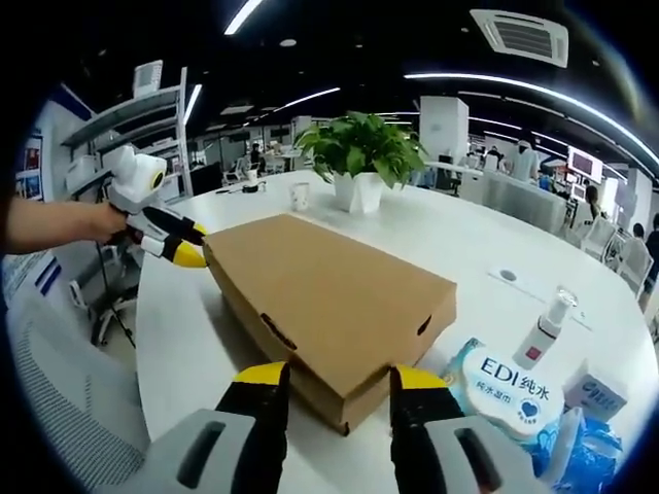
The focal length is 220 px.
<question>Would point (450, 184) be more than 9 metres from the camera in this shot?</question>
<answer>no</answer>
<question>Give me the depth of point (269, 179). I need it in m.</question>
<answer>Looks like 1.364 metres.</answer>
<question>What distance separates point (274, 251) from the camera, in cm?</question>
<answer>I'd estimate 21.2 centimetres.</answer>
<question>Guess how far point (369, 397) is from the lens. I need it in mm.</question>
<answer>It's roughly 110 millimetres from the lens.</answer>
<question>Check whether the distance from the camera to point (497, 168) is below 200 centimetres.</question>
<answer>no</answer>
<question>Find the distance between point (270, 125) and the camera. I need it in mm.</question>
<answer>I'd say 5646 millimetres.</answer>
